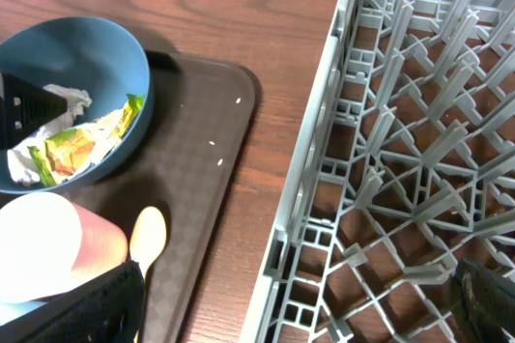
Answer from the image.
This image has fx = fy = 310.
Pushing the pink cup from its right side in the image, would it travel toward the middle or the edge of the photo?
the edge
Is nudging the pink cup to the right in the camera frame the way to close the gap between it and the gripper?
yes
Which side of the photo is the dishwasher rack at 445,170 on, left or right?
right
